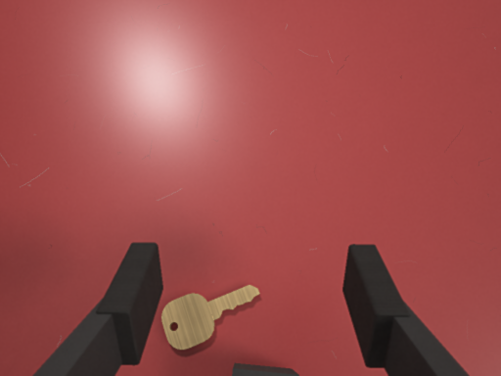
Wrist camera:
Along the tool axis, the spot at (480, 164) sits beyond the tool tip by three inches.
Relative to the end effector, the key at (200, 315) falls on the left.
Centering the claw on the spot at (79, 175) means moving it four inches to the left and zero inches up.
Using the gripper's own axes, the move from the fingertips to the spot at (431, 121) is four inches to the right, one inch up and four inches forward.
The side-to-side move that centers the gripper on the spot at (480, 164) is five inches to the right.
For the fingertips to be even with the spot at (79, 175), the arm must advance three inches.
